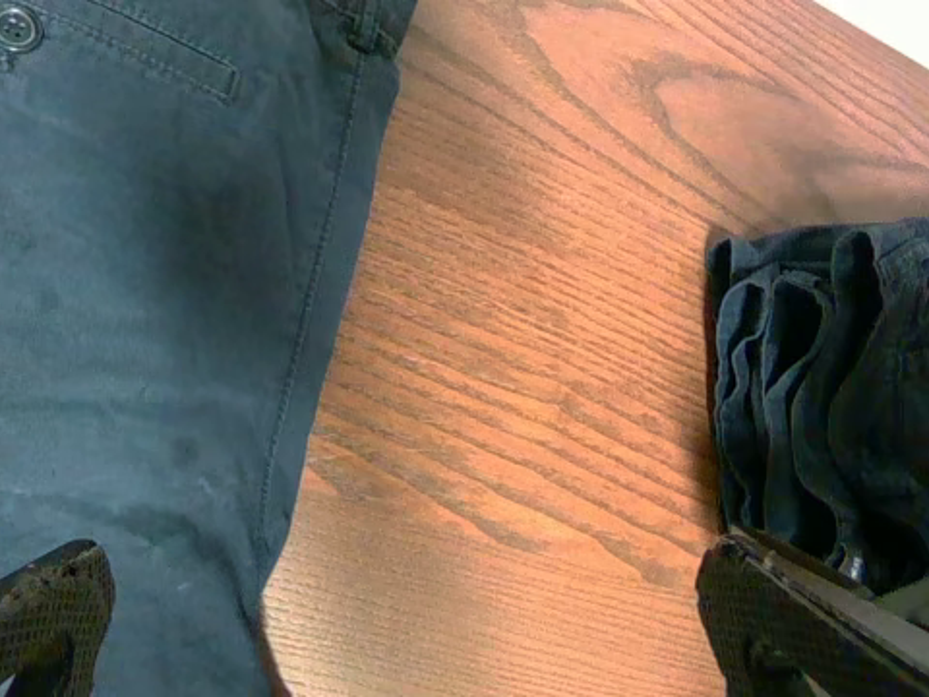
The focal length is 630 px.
Input: For alignment with the flat dark blue cotton shorts near (14, 349), would you move the gripper left or right? Answer in JSON.
Output: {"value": "left"}
Input: What is the remaining forward travel for the fingers to reach the flat dark blue cotton shorts near (14, 349), in centimetres? Answer in JSON.
Output: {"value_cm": 10.4}
